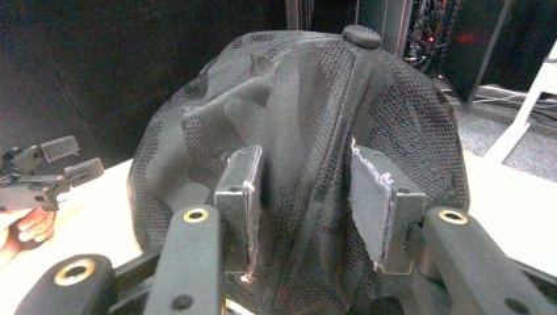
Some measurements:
Euclidean distance pixel (24, 83) to the cap seen at (296, 99): 110 centimetres
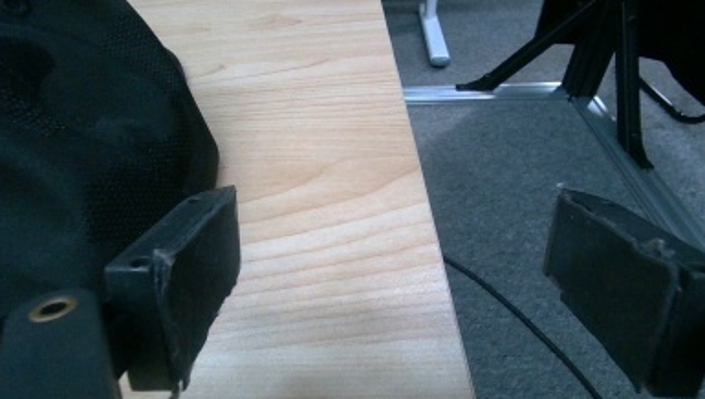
Euclidean distance pixel (244, 81) to pixel (592, 346): 83 centimetres
